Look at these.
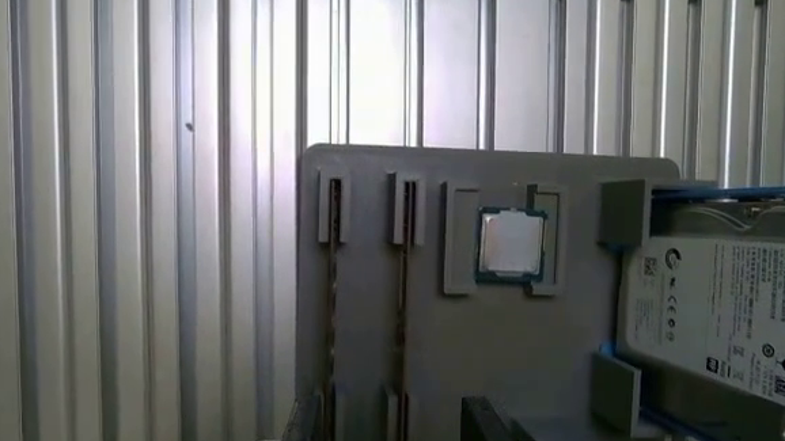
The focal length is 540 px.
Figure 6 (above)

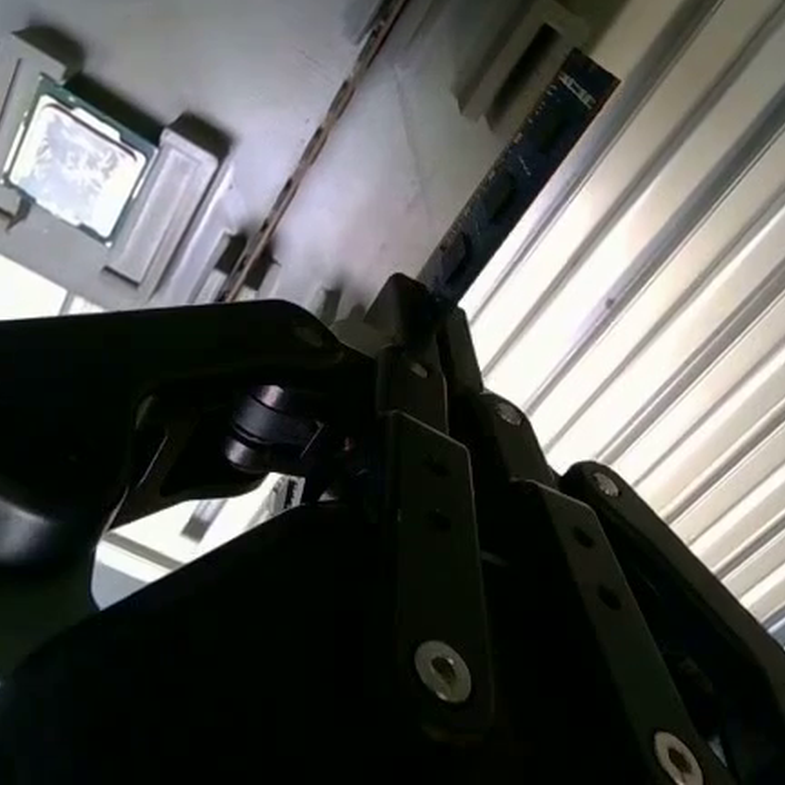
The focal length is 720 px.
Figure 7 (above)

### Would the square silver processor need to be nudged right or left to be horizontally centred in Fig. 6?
Left

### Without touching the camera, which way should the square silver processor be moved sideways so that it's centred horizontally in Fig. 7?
Right

